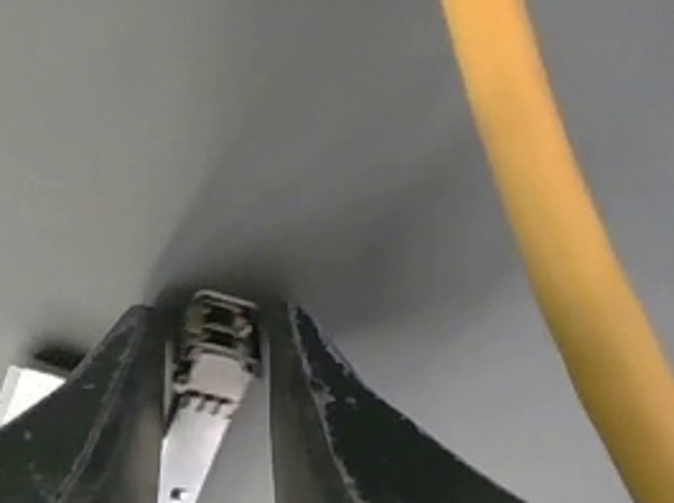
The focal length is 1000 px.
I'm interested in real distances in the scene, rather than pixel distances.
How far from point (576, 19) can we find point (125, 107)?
0.196ft

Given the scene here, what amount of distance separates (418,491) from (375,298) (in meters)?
0.067

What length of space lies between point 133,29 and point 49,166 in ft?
0.078

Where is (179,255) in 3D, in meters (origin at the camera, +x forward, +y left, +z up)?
(0.144, 0.023, 0.000)

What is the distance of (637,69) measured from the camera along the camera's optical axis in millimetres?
133

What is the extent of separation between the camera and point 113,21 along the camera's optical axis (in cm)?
12.5

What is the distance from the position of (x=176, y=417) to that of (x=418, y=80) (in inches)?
2.42

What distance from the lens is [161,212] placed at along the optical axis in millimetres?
140

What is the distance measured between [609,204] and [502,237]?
0.60 inches

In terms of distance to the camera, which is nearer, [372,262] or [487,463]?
[372,262]

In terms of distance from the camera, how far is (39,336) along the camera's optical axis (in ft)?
0.490

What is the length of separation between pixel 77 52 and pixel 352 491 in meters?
0.073

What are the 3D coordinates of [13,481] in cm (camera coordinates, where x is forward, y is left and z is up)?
(8.2, 2.7, -1.9)

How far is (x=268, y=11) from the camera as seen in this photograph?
0.413 feet

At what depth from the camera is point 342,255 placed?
14.5cm

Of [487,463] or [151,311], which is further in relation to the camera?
[487,463]

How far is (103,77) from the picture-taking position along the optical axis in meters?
0.129

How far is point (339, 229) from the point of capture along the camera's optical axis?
14.3 cm

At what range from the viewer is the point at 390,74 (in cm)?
13.2

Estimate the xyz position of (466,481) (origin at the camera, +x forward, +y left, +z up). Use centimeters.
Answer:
(8.7, -1.1, -1.9)
